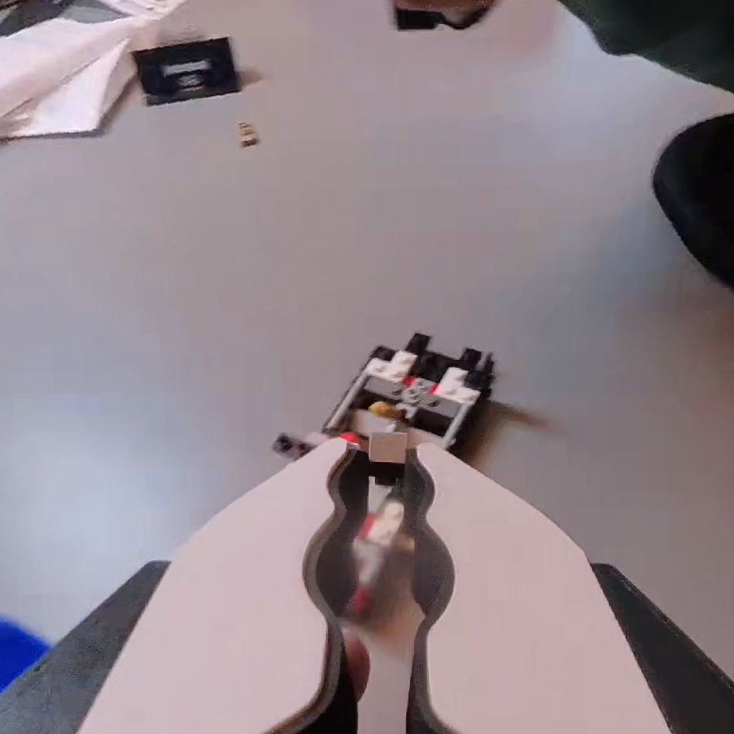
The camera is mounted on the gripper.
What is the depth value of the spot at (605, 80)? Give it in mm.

Roughly 445 millimeters.

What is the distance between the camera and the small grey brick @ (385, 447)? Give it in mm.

Roughly 129 millimeters.

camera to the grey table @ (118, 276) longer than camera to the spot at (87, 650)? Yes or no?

Yes.

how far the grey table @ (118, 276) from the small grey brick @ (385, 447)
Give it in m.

Roughly 0.266 meters.

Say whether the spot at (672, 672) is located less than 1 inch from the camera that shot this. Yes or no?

No.

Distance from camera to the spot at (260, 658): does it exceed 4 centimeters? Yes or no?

Yes.

